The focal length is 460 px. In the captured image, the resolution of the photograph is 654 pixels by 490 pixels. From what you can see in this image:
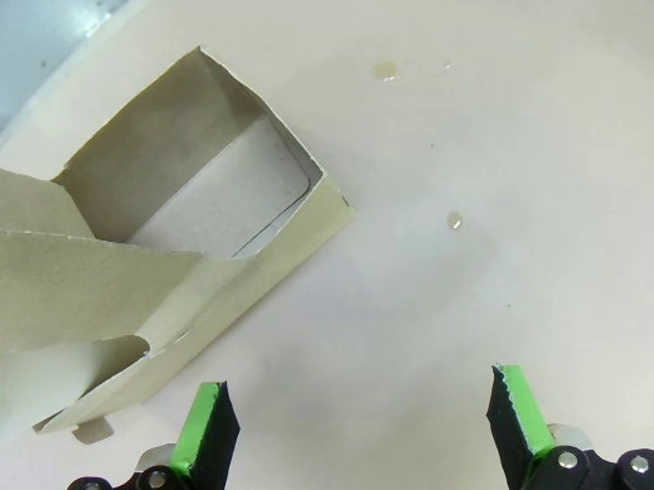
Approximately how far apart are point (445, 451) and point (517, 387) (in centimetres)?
12.4

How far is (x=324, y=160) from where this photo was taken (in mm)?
253

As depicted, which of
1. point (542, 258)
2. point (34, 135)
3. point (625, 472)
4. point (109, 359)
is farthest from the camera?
point (34, 135)

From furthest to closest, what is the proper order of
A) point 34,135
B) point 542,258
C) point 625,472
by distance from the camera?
point 34,135, point 542,258, point 625,472

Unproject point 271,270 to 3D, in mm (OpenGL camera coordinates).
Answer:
(-28, -12, -225)

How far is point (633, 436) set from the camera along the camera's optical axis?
20.1 centimetres

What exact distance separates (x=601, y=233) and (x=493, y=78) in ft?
0.352

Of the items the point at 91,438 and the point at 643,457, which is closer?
the point at 643,457

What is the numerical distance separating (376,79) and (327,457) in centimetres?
21.6

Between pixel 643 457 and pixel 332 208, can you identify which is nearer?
pixel 643 457

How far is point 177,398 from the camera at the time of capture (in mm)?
254

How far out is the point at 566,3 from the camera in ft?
0.775

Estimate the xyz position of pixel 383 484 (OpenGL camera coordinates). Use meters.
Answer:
(0.030, -0.131, -0.226)

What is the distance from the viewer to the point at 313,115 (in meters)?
0.257

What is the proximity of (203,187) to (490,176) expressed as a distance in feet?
0.540

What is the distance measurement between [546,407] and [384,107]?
189 mm

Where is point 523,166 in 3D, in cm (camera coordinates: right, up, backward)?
(10.7, 4.4, -23.1)

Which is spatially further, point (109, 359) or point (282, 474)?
point (282, 474)

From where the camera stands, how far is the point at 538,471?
0.085 meters

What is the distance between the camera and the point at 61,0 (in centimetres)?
145.0

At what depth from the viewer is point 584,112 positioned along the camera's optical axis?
22.8 centimetres

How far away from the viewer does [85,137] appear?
0.949 feet

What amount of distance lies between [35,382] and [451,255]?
20.6cm
